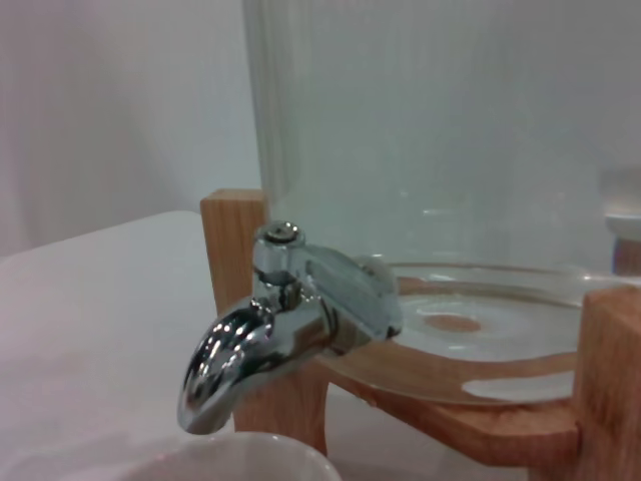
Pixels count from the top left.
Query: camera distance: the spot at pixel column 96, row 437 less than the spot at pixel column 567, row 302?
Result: no
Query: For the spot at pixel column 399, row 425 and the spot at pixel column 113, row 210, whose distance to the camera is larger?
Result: the spot at pixel column 113, row 210
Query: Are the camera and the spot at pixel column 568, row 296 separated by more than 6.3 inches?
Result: yes
